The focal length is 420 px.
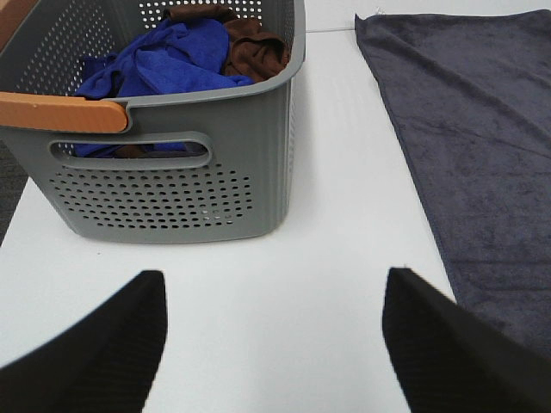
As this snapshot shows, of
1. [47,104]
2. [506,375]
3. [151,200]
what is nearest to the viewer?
[506,375]

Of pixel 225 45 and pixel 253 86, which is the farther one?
pixel 225 45

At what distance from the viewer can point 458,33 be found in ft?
2.226

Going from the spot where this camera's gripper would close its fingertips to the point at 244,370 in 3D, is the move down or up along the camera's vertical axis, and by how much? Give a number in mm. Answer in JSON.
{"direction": "down", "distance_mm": 117}

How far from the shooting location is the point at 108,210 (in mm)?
381

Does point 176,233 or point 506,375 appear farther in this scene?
point 176,233

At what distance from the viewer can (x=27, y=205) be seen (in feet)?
1.546

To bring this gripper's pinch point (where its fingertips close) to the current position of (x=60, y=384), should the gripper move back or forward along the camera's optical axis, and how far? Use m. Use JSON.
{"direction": "back", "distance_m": 0.055}

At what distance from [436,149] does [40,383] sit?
50.3 centimetres

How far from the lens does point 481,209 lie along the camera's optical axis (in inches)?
17.56

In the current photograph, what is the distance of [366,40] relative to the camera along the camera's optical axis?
2.204 ft

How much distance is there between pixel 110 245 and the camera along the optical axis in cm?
43.2

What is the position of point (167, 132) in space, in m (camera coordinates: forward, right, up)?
(0.303, -0.076, 0.039)

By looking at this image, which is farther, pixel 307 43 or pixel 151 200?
pixel 307 43

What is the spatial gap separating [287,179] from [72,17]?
31.9 cm

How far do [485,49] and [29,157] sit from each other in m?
0.627

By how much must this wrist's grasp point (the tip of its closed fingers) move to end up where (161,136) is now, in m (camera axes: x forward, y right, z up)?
(0.183, -0.080, 0.068)

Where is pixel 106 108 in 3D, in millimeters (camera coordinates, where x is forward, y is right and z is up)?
(276, -108, 51)

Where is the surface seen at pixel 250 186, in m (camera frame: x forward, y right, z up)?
(0.363, -0.020, 0.001)

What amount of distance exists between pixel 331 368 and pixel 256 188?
0.524ft

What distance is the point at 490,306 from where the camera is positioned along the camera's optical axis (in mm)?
376

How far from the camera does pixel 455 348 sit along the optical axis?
80mm

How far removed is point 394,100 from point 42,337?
19.02 inches

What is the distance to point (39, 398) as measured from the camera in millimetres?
61

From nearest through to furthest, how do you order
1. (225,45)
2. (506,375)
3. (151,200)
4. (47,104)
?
(506,375)
(47,104)
(151,200)
(225,45)

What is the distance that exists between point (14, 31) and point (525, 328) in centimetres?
51.6

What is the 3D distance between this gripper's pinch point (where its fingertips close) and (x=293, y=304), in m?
0.273
